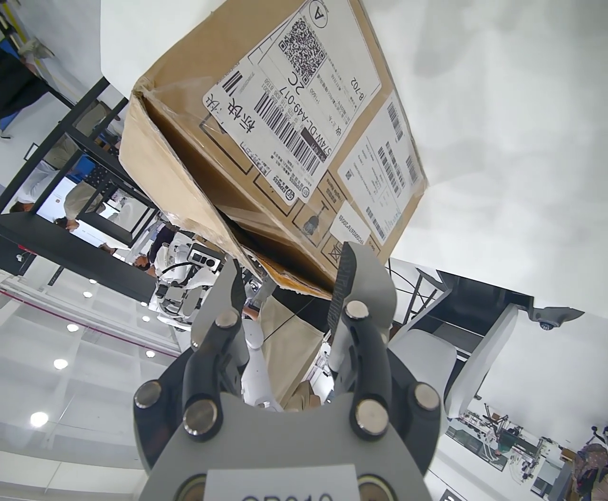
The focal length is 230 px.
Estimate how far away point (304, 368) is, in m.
0.949
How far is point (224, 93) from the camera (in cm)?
11.1
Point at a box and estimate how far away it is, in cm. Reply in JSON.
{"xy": [285, 142], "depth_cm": 13.9}
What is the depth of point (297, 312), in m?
1.015
